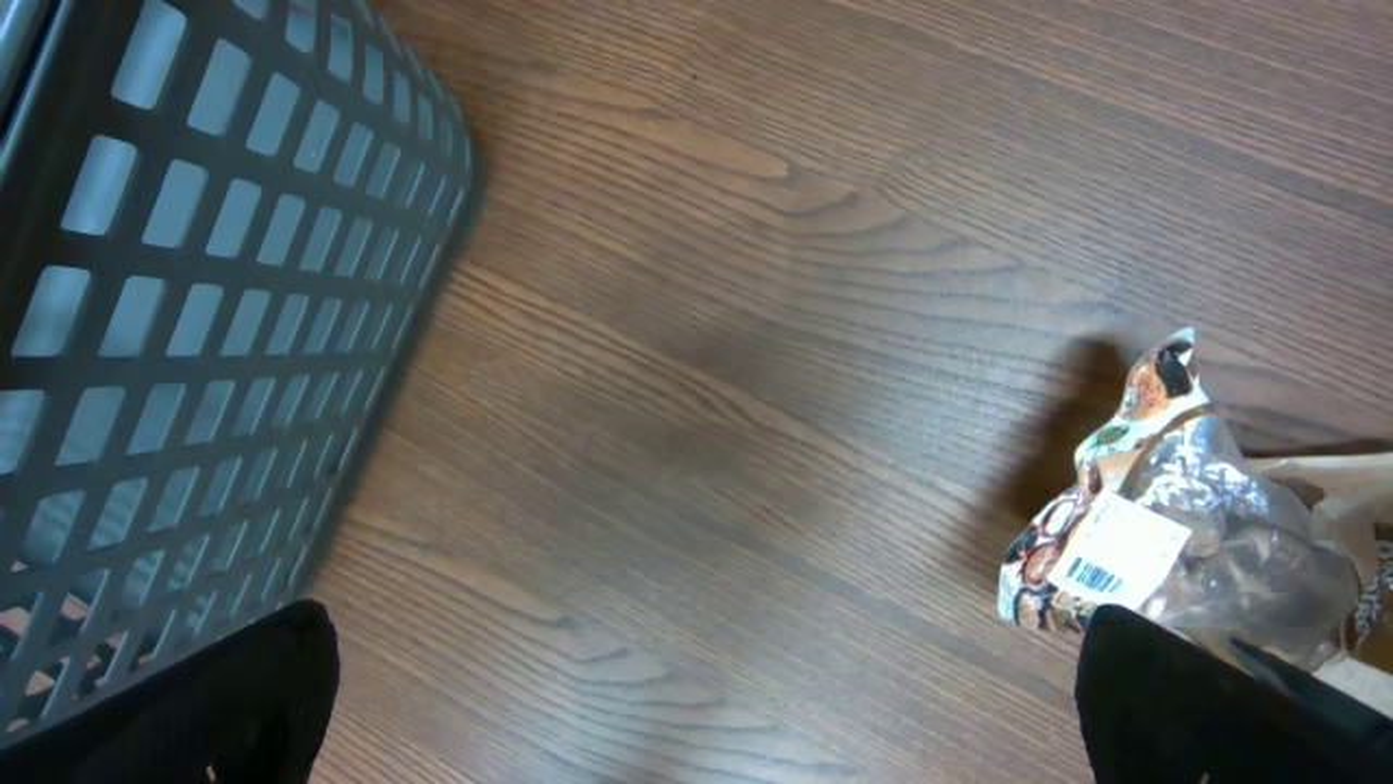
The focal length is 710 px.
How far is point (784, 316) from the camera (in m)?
0.386
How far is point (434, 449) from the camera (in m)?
0.421
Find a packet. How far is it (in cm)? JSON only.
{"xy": [1178, 536], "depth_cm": 30.5}
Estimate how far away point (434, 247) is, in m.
0.382
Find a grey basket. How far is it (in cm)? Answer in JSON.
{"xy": [244, 173], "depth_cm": 23.6}
